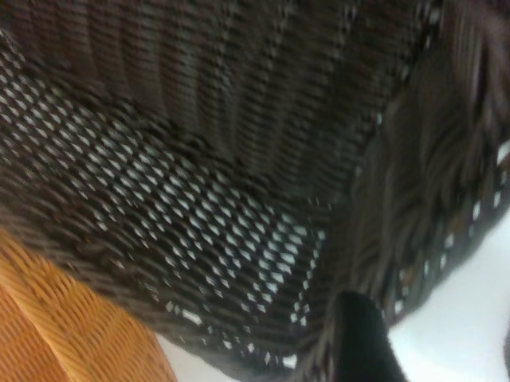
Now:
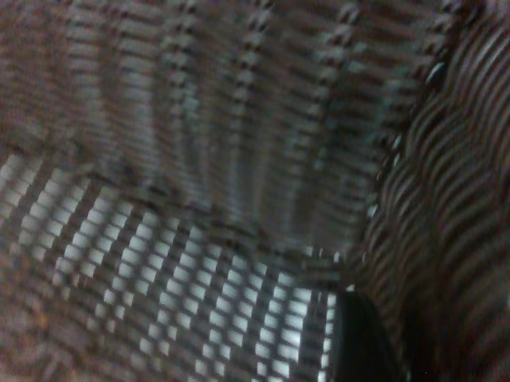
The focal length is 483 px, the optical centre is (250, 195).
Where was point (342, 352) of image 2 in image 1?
on the gripper
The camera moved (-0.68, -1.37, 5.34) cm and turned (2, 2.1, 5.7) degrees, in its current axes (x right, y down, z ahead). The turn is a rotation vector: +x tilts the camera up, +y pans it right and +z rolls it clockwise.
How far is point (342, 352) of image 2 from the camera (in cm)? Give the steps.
In image 1: it moves with the camera, so can't triangulate
Depth ≈ 9.4 cm
